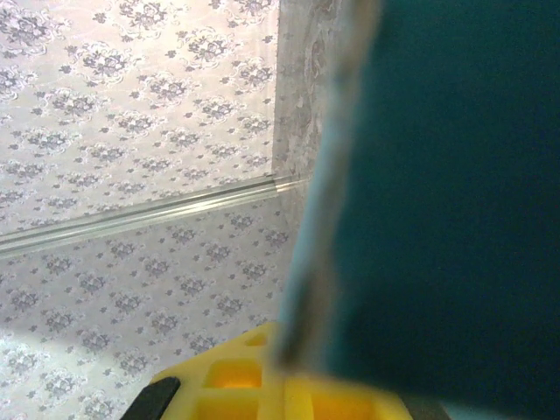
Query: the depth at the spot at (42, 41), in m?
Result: 0.385 meters
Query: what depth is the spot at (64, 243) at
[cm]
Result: 72.1 centimeters
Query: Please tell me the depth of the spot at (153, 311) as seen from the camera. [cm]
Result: 67.2 centimeters
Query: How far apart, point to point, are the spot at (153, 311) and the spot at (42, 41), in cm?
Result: 48.7 centimeters
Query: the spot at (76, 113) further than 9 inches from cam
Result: yep
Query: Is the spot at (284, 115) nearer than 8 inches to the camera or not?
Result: nope
